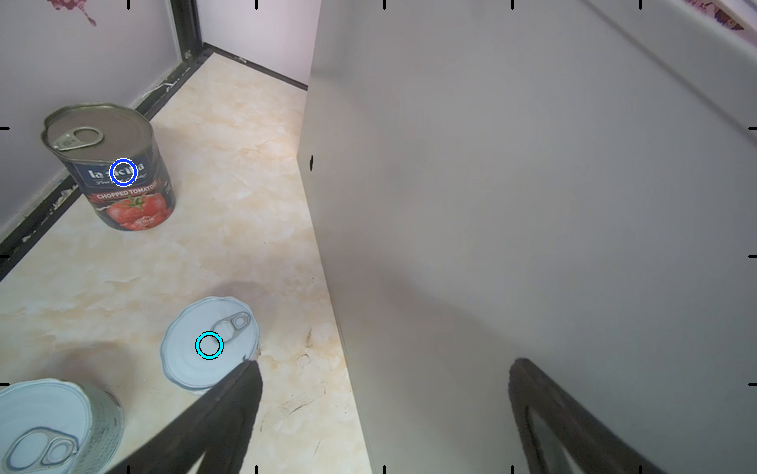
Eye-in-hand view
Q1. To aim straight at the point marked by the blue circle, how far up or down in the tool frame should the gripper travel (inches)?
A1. 0.7 up

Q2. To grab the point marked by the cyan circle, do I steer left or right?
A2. left

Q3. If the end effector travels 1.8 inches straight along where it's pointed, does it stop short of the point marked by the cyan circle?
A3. Yes

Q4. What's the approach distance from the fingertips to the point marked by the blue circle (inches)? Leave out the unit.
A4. 7.2

